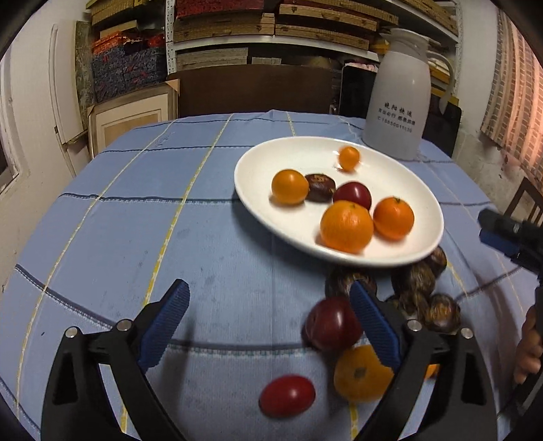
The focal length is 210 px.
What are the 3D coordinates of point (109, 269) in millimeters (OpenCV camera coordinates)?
(-163, 48, 162)

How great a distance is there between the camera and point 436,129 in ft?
3.818

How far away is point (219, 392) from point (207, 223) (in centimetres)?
16.3

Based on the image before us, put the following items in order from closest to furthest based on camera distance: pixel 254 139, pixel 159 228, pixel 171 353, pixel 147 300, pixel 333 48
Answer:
1. pixel 171 353
2. pixel 147 300
3. pixel 159 228
4. pixel 254 139
5. pixel 333 48

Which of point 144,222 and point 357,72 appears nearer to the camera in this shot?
point 144,222

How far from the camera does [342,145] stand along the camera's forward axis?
0.324 meters

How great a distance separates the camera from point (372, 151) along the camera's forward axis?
0.307 meters

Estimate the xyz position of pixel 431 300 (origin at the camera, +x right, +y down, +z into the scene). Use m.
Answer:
(0.137, 0.068, 0.132)

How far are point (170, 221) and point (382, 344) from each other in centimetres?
22.4

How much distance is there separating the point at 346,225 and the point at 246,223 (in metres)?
0.105

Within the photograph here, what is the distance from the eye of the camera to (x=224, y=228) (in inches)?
8.36

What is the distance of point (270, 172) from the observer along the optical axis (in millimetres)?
272

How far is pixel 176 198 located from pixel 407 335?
0.265 meters

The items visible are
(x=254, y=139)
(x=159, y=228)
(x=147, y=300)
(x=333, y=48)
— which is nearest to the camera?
(x=147, y=300)

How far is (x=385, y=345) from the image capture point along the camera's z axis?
65 mm

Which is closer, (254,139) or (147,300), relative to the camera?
(147,300)

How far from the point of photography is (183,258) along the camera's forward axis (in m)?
0.182

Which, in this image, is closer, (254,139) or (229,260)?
(229,260)

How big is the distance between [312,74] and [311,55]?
0.156 meters

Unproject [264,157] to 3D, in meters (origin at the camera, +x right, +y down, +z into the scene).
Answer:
(-0.009, -0.085, 0.277)

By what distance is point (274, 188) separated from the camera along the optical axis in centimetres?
21.3

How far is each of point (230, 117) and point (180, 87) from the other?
687mm

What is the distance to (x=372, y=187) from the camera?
27.8 cm
